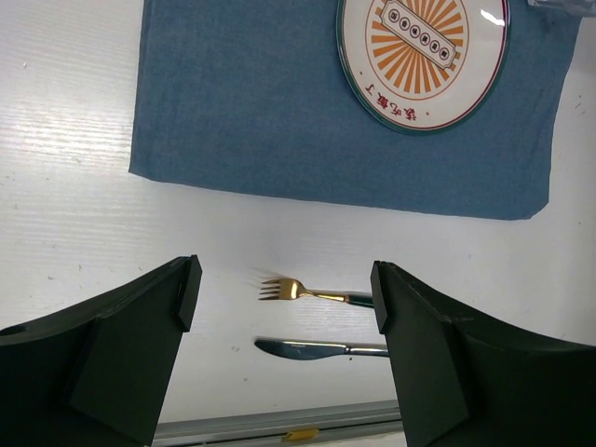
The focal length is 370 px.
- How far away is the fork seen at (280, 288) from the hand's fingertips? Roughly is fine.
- 249 mm.
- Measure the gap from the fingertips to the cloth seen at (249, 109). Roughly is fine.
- 234 mm.
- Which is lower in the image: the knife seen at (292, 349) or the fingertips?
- The knife seen at (292, 349).
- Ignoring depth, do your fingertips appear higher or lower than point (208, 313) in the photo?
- Higher.
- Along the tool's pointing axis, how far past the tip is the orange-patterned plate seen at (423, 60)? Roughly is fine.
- 298 mm.
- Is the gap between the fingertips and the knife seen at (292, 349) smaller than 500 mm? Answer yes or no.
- Yes.
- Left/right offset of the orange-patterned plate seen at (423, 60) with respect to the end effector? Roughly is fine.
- Right: 135 mm.
